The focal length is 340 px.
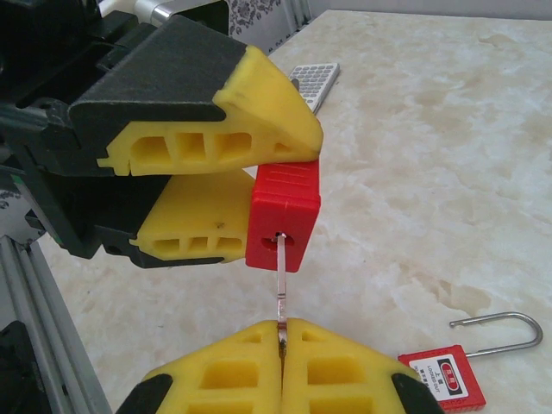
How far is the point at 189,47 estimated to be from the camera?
103 mm

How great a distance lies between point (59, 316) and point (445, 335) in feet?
1.432

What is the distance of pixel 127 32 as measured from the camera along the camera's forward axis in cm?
11.9

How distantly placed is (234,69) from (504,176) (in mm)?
334

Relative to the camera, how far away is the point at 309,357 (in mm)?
70

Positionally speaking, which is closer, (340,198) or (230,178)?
(230,178)

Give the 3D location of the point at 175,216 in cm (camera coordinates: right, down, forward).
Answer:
(-3.9, 0.2, 13.1)

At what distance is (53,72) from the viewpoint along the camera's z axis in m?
0.097

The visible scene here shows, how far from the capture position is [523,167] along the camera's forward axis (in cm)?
33.1

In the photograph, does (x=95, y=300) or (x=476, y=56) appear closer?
(x=95, y=300)

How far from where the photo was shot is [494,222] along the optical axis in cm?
30.7

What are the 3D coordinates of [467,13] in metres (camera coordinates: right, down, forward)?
(0.302, -0.312, 0.531)

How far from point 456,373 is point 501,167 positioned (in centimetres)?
21.7

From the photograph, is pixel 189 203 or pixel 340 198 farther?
pixel 340 198

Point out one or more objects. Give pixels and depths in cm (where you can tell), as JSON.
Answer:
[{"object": "red padlock", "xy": [284, 215], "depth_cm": 10.1}, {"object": "key", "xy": [281, 285]}]

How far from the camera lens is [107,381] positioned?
33.1cm

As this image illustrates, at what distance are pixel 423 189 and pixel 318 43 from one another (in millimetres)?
409

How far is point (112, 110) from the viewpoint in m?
0.084
